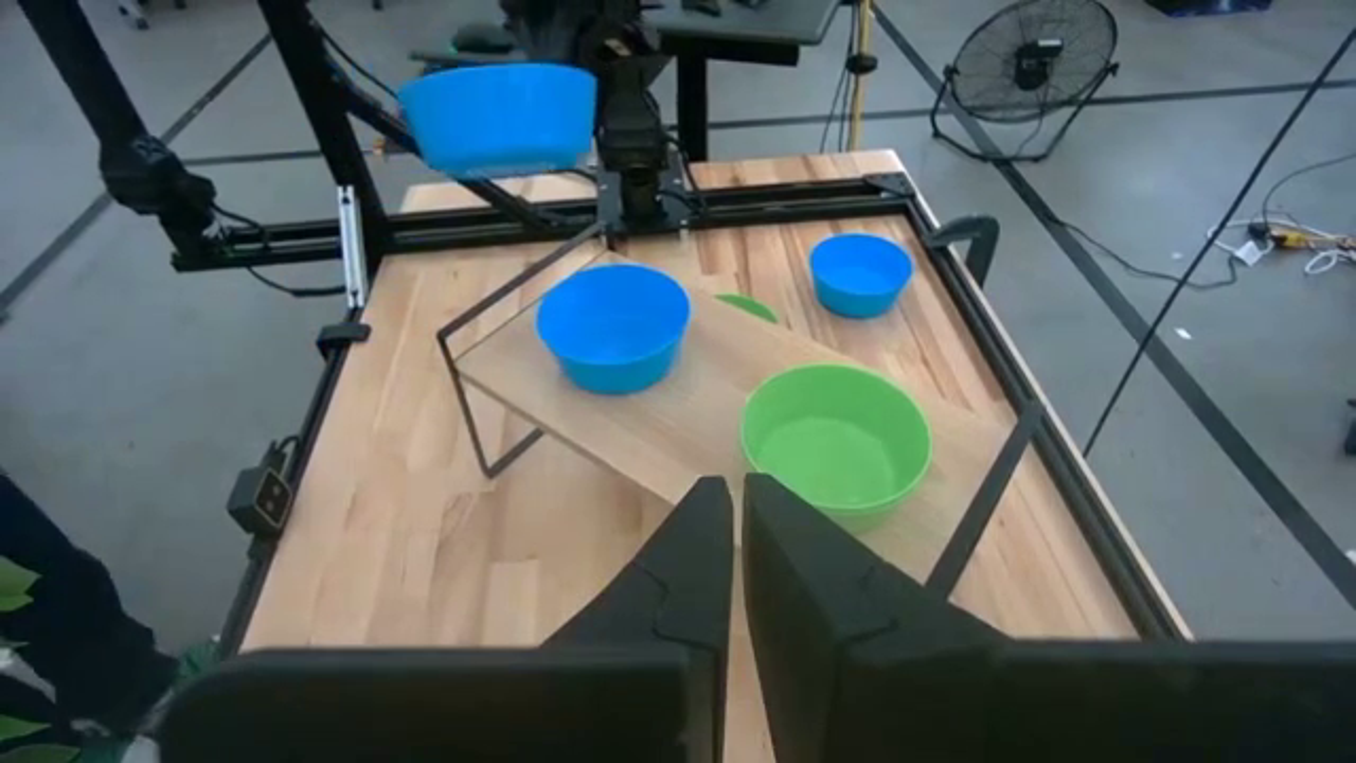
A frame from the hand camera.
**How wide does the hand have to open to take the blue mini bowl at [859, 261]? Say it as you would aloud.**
one hundred eleven millimetres

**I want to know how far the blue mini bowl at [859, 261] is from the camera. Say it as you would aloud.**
eight hundred thirty-six millimetres

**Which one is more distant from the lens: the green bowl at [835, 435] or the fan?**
the fan

